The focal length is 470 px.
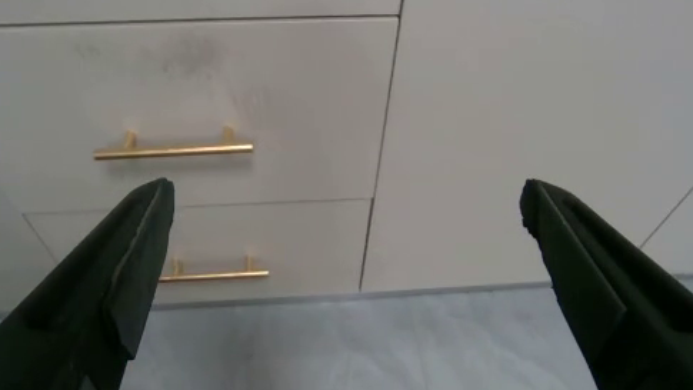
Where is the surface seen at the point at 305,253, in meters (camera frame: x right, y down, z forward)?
(-0.062, 0.087, 0.686)

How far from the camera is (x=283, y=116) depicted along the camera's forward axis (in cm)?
48.1

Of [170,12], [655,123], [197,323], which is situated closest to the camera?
[170,12]

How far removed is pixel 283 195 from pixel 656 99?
0.435 m

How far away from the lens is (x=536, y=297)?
877mm

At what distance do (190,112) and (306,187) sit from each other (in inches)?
6.81

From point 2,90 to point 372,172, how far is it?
38.9 centimetres

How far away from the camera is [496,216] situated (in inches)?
26.57

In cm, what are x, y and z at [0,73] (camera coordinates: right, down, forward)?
(-30.9, -10.9, 39.5)

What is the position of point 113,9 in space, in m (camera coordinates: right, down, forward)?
(-0.190, -0.152, 0.368)

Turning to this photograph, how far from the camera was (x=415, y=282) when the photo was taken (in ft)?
2.541

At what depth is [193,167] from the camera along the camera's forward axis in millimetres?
515

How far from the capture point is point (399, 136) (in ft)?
1.736

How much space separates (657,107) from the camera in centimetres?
54.5

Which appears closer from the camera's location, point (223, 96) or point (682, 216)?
point (223, 96)

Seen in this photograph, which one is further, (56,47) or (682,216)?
(682,216)

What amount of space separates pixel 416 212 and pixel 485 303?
0.319 metres

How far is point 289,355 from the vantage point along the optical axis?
772 millimetres

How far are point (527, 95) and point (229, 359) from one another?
0.600 metres

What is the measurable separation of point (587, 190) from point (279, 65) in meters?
0.450

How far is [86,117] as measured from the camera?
444mm

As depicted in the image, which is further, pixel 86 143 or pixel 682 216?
pixel 682 216

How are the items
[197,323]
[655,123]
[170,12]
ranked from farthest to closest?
1. [197,323]
2. [655,123]
3. [170,12]
